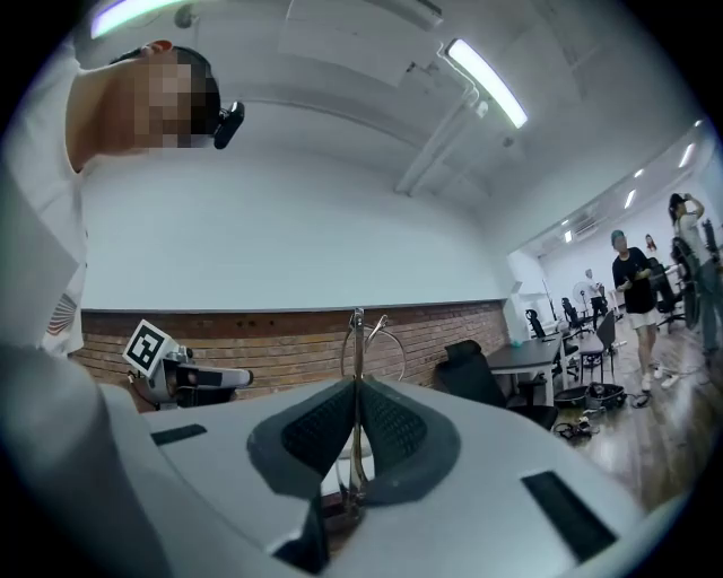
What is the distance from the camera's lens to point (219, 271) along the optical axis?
0.806 m

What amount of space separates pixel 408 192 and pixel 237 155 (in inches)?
74.49

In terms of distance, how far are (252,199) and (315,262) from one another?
0.702 meters

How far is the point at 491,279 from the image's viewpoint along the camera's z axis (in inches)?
85.19

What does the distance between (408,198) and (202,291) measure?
2.198 meters

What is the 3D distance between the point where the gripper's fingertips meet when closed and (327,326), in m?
1.046

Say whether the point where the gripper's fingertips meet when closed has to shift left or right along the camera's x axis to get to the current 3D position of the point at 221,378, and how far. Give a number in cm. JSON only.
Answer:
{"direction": "left", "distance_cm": 19.0}

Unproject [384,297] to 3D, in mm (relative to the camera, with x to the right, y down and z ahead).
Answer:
(167, 44, 1223)

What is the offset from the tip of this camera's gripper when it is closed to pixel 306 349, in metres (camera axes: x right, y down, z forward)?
(-0.334, 0.308, 0.898)

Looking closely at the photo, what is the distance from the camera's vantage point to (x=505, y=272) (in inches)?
88.60

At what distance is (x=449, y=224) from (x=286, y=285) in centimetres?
222.9

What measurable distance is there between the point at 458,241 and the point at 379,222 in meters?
1.271

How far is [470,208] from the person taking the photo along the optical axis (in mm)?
2674

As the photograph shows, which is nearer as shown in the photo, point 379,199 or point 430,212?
point 379,199

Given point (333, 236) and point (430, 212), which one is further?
point (430, 212)

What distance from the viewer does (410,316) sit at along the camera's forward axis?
4.693 feet

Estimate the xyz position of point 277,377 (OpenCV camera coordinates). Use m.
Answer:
(-0.489, 0.502, 0.873)

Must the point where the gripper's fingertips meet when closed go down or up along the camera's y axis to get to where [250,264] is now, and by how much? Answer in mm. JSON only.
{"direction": "up", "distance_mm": 212}

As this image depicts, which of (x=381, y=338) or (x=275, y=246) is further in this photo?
(x=381, y=338)

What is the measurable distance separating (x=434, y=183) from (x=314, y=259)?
2.209m

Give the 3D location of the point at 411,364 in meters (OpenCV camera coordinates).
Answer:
(0.398, 0.576, 1.264)

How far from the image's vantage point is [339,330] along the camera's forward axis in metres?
1.138

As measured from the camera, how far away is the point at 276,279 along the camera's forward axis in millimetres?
940

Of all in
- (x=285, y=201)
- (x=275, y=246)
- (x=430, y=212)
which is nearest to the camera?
(x=275, y=246)

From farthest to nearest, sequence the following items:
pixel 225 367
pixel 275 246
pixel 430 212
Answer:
pixel 430 212
pixel 275 246
pixel 225 367

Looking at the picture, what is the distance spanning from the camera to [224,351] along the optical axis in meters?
0.796

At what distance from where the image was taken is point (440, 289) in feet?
5.012
